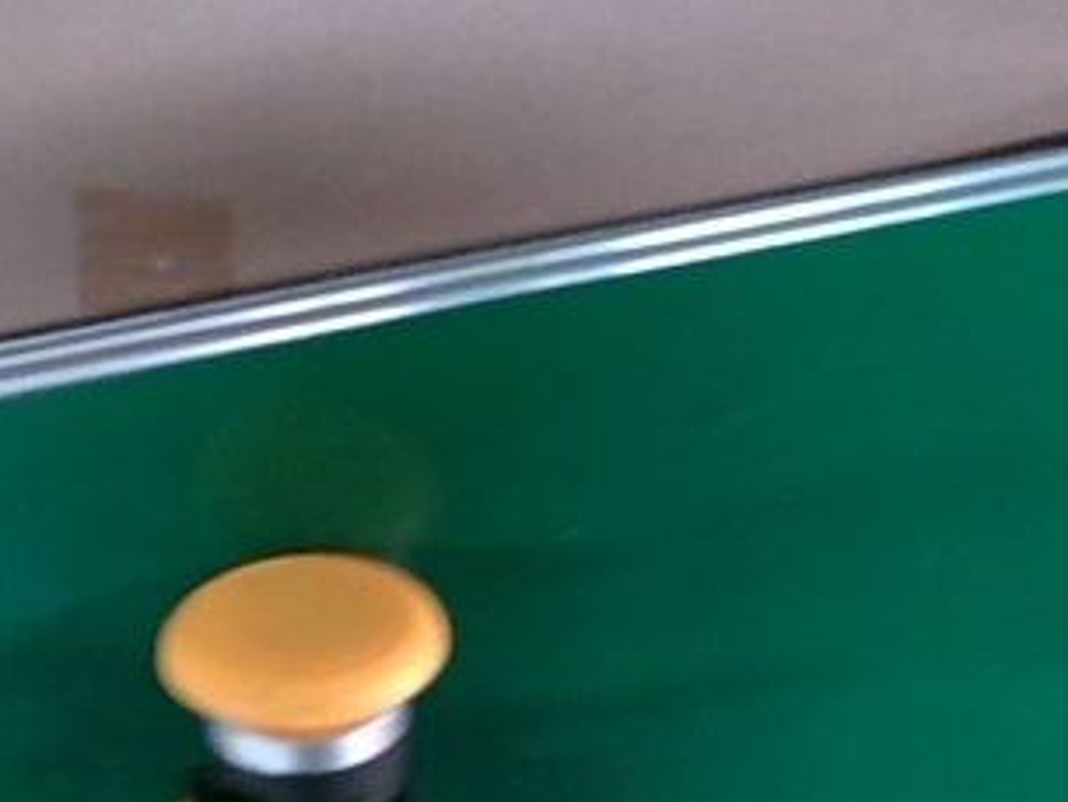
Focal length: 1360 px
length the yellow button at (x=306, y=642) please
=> around 4.1 cm
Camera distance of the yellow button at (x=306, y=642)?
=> around 19.0 cm
